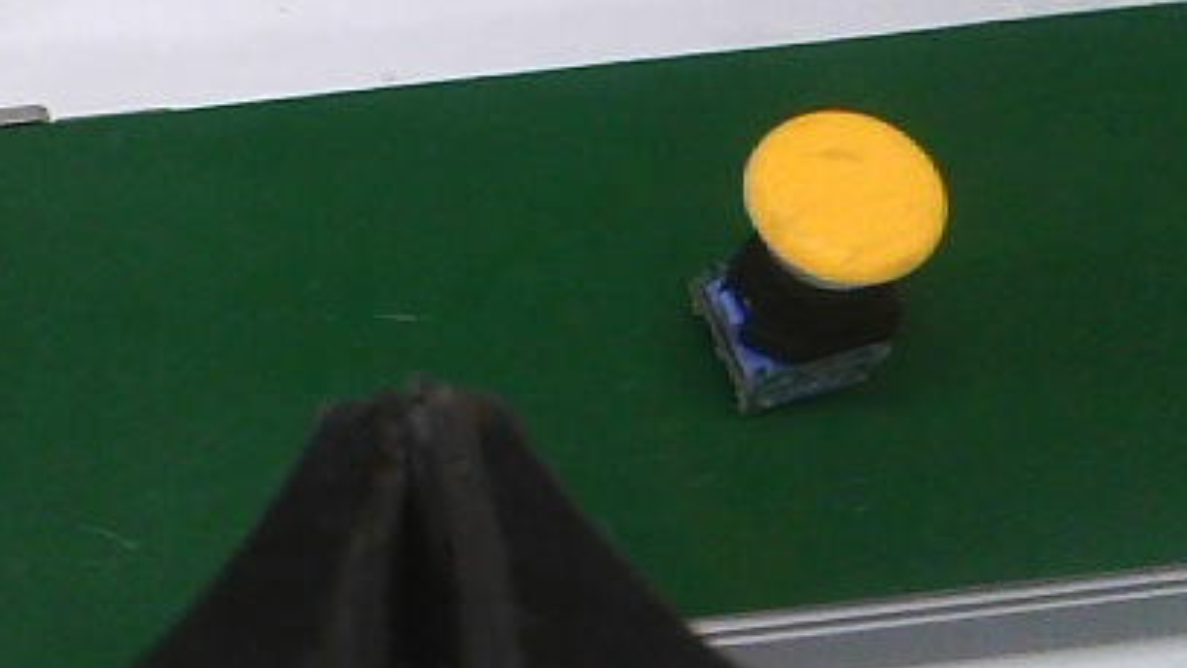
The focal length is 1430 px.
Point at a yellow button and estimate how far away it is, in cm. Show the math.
Position in the image: (847, 199)
Opposite edges: (775, 128), (913, 266)
Size in pixels = √((913 - 775)² + (266 - 128)²) = 195 px
Actual size ≈ 3.9 cm
Distance from the camera = focal length · actual size / size in pixels = 1430 · 3.9 / 195 = 28.6 cm
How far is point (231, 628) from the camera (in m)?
0.08
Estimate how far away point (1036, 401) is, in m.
0.33
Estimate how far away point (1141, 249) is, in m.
0.35
